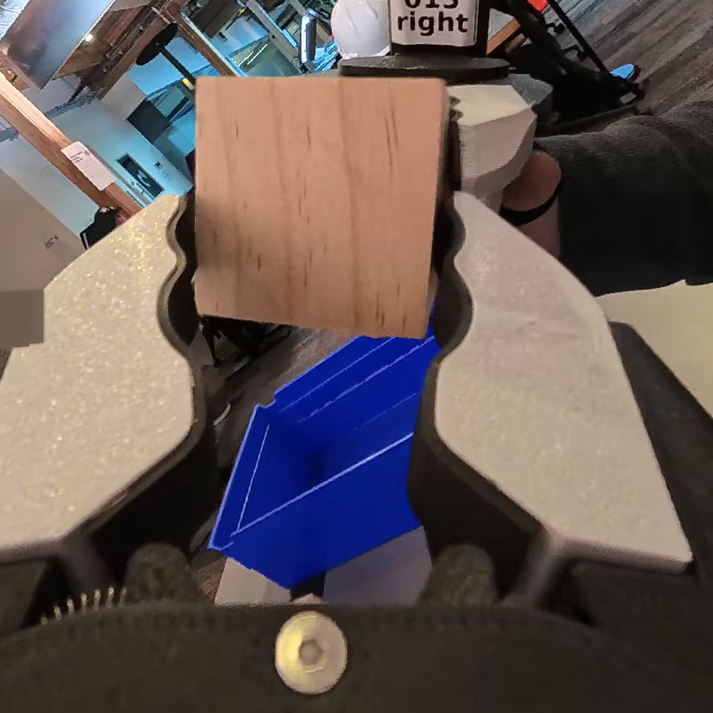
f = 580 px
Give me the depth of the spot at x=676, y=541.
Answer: Roughly 2.7 inches.
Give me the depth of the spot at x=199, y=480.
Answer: Roughly 2.9 inches.
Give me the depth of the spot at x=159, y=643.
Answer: Roughly 2.1 inches.
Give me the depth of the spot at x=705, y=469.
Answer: Roughly 3.0 inches.
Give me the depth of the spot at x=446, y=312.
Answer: Roughly 4.1 inches.
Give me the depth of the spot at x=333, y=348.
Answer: Roughly 117.5 inches.
